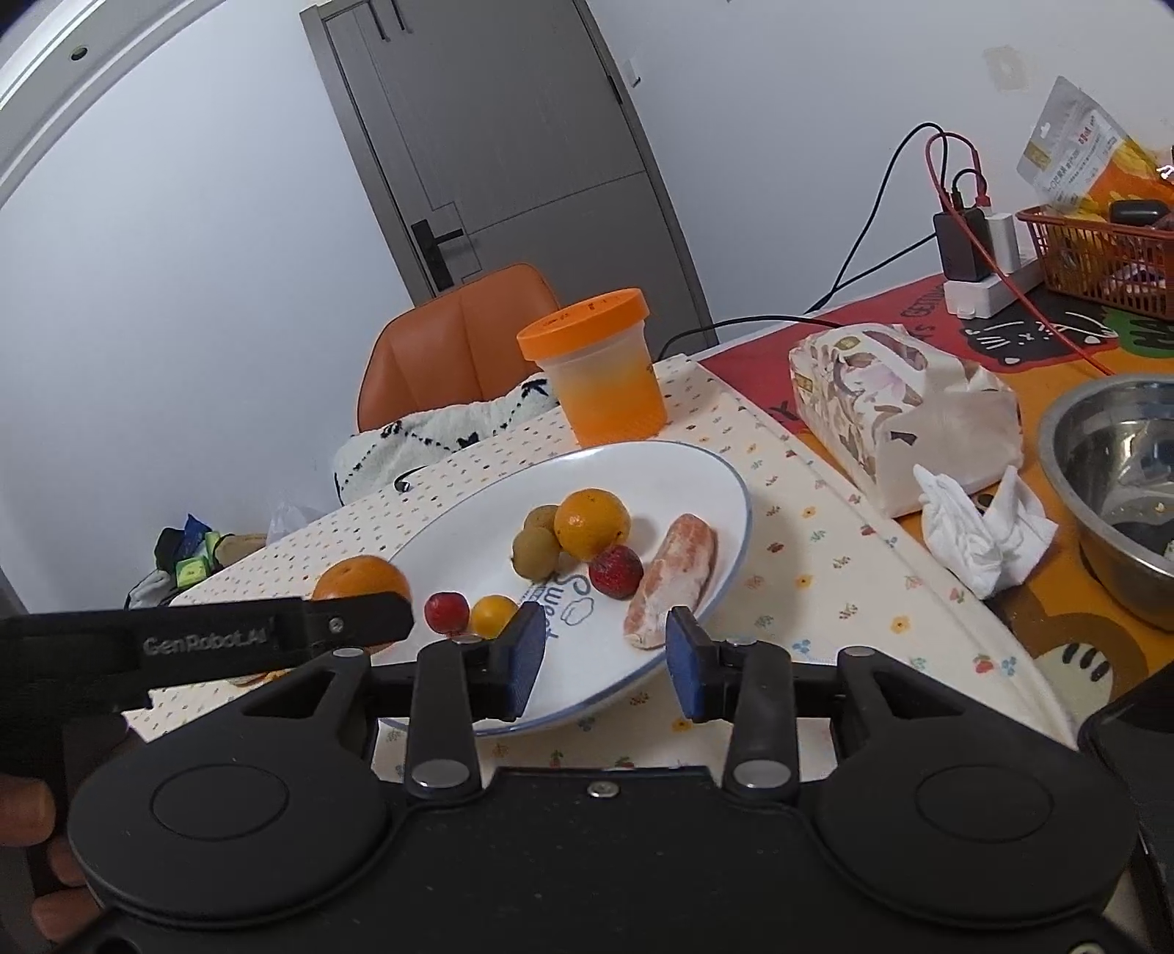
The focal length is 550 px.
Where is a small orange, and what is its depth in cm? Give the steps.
Position in the image: (593, 521)
Endpoints: (557, 539), (623, 505)
Size in pixels = sqrt((623 - 557)^2 + (539 - 505)^2) = 74 px
True size ≈ 3.7 cm
Distance = focal length * true size / size in pixels = 550 * 3.7 / 74 = 27.5 cm
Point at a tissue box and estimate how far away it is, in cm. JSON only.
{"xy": [886, 398], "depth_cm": 22.1}
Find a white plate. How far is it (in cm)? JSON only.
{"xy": [662, 481], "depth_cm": 29.0}
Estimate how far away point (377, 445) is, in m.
0.896
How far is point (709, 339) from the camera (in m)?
1.800
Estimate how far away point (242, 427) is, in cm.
159.2
